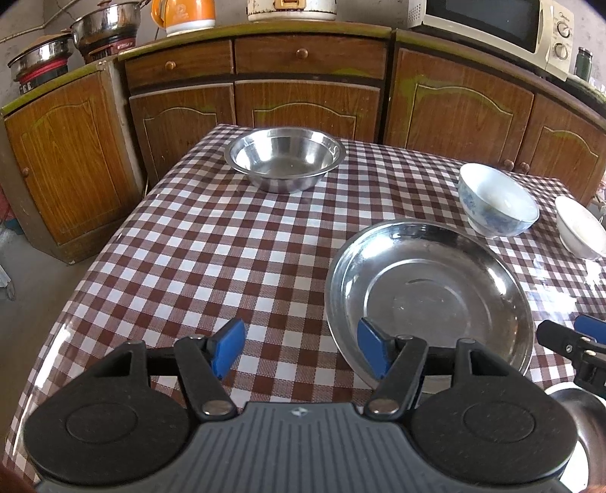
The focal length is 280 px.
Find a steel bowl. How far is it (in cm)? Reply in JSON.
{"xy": [284, 158], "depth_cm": 40.9}
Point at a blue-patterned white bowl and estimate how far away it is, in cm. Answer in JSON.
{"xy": [496, 199], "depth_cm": 34.0}
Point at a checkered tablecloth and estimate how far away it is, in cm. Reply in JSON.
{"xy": [212, 258], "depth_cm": 28.8}
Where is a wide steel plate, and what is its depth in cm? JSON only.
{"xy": [432, 296], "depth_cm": 25.8}
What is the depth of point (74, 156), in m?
0.64
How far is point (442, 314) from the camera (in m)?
0.24
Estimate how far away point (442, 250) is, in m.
0.28
